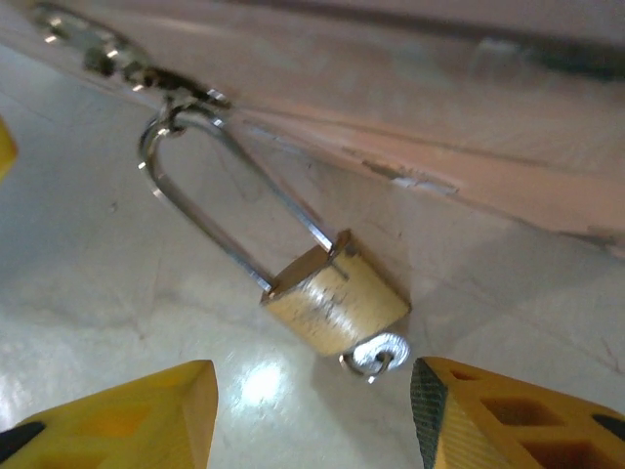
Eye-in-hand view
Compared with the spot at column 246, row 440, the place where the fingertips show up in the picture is higher.
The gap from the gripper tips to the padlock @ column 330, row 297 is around 21 mm.
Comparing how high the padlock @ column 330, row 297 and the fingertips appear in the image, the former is higher.
